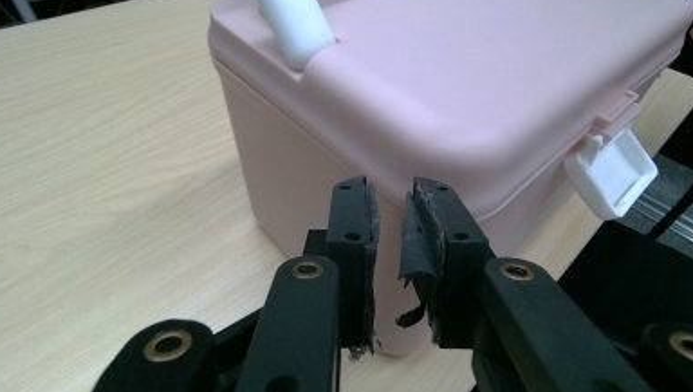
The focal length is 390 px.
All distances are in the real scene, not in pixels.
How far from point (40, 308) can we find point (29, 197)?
0.324ft

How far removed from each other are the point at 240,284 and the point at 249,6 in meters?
0.157

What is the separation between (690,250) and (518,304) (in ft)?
4.553

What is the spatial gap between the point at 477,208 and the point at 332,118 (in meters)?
0.058

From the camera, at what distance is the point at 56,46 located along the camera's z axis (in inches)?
17.22

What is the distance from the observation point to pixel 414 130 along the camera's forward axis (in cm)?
11.8

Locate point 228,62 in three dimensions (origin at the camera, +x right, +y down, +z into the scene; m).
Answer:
(-0.051, -0.058, 0.170)

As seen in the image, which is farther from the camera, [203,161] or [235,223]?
[203,161]

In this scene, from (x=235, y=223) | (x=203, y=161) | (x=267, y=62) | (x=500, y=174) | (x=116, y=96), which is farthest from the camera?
(x=116, y=96)

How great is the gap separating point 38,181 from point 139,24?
270mm

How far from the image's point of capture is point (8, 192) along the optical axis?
11.37 inches

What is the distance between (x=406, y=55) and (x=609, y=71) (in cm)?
8.0

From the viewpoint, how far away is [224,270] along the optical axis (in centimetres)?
25.0

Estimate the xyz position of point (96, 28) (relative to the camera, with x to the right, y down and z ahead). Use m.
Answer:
(-0.298, -0.201, 0.470)

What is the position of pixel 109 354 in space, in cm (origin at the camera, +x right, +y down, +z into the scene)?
(-12.7, 8.5, 21.3)

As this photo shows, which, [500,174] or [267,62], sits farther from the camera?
[267,62]

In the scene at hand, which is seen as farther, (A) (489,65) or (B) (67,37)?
(B) (67,37)

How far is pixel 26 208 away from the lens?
0.279m

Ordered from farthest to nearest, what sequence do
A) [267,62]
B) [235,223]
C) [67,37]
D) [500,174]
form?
[67,37], [235,223], [267,62], [500,174]

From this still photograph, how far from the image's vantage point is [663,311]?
0.308 metres

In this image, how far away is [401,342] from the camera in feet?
0.635

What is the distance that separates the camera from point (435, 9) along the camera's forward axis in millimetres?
164

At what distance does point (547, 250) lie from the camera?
10.54 inches
